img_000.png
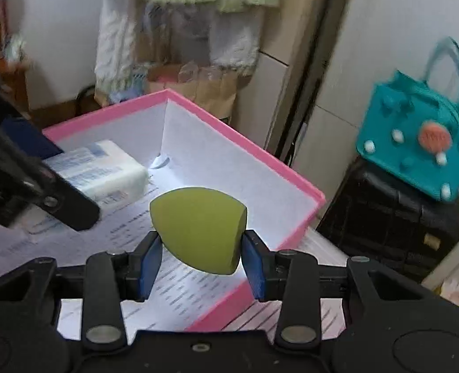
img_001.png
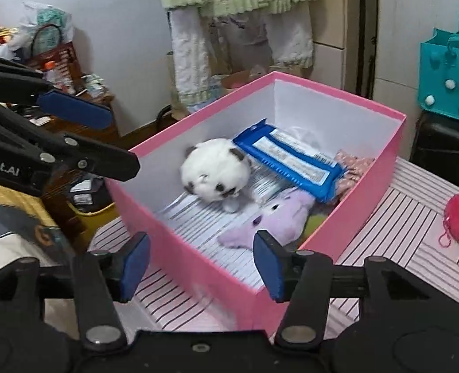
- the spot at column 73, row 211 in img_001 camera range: 43 in
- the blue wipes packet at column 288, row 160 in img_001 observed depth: 15 in
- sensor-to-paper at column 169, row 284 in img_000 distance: 12 in
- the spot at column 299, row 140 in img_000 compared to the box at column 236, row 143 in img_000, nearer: the box at column 236, row 143 in img_000
